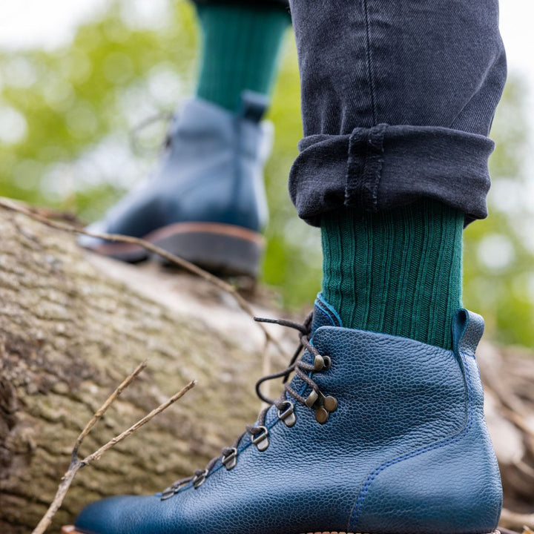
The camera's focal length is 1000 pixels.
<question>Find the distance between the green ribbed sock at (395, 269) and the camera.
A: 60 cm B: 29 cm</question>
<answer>A</answer>
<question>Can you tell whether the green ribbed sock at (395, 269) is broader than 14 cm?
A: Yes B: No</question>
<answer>B</answer>
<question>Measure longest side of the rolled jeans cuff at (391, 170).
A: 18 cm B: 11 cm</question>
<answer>B</answer>
